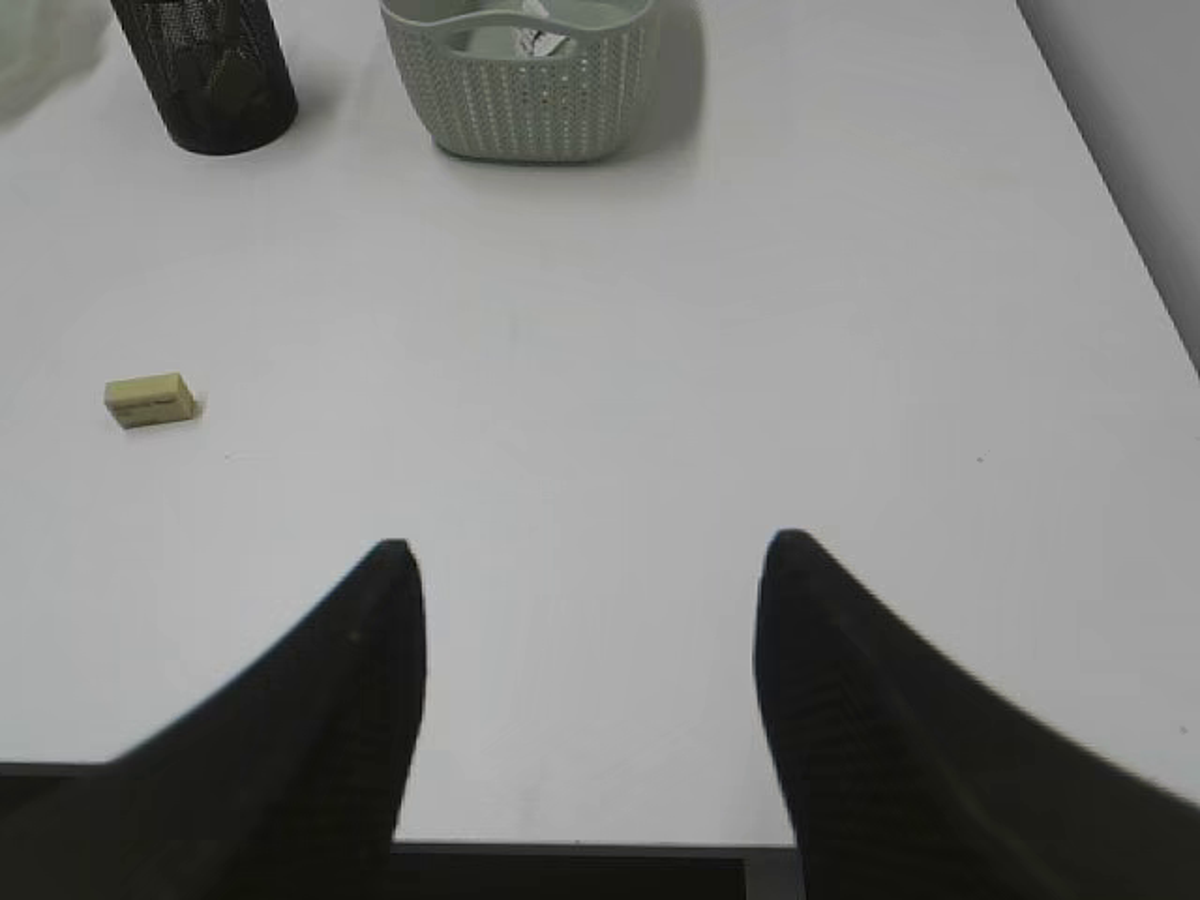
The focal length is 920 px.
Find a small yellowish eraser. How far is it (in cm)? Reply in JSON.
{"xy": [160, 398], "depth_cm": 40.7}
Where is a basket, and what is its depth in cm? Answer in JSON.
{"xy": [490, 102], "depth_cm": 48.7}
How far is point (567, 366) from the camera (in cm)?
43.5
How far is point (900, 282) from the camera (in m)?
0.463
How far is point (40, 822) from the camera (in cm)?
6.3
